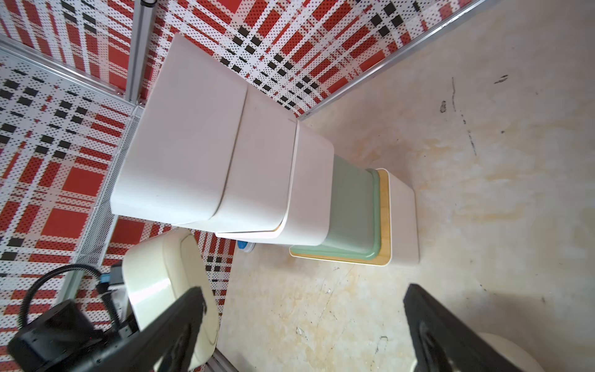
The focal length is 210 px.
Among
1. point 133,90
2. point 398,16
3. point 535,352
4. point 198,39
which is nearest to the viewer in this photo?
point 535,352

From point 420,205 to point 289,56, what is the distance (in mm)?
462

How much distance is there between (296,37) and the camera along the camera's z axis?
503 millimetres

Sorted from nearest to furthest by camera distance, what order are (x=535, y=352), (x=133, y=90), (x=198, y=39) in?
(x=535, y=352) < (x=198, y=39) < (x=133, y=90)

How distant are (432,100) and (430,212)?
7.59 inches

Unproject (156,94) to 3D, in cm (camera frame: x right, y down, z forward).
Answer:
(-9.0, -5.2, 13.1)

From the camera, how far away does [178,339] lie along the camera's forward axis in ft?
0.269

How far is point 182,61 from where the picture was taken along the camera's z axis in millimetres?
146

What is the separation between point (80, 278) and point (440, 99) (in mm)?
942

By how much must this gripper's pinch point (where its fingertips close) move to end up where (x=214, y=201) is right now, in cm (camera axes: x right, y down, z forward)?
(-6.1, -3.8, 5.4)

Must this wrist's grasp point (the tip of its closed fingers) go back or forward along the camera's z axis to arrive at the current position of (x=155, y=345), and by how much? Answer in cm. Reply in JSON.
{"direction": "back", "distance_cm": 2.6}

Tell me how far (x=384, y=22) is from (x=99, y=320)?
102.6 centimetres

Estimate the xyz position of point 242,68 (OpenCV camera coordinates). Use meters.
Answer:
(-0.163, -0.303, 0.593)

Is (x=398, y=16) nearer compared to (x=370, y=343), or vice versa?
(x=370, y=343)

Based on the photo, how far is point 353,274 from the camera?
40.4 cm

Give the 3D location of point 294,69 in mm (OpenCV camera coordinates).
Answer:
(-14, -298, 587)

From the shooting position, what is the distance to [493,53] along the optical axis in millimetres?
326

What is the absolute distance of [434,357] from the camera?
0.079 meters

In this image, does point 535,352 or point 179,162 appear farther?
point 535,352

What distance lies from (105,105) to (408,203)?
0.914m

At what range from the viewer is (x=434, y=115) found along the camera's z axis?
37.0cm

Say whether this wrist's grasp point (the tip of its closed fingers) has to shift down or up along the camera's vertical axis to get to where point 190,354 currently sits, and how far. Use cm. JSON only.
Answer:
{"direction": "down", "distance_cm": 1.7}

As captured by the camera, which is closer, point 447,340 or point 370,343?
point 447,340

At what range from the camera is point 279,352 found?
49.4 centimetres

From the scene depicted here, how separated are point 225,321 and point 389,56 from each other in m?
0.892

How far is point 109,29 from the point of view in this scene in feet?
1.632

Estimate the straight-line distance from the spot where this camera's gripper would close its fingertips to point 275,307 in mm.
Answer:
518
